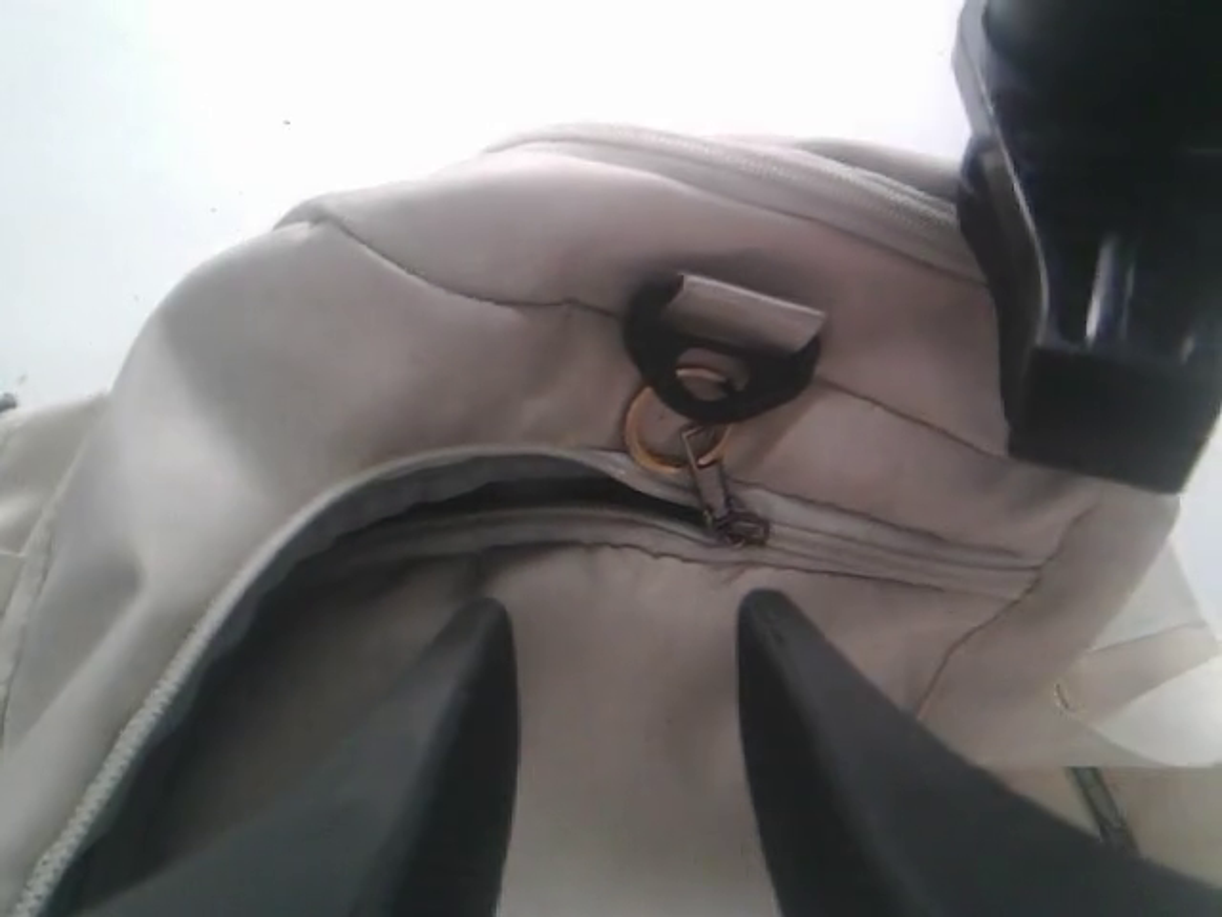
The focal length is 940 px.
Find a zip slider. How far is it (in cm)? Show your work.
Location: (736, 526)
Opposite edges: (682, 441), (751, 545)
Size in the image = √((751 − 682)² + (545 − 441)²) = 125 px
Physical size ≈ 3.2 cm
Distance from the camera = focal length × physical size / size in the image = 940 × 3.2 / 125 = 24.1 cm
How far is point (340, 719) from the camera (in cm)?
20.2
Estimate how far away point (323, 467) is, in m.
0.164
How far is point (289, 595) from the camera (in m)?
0.207
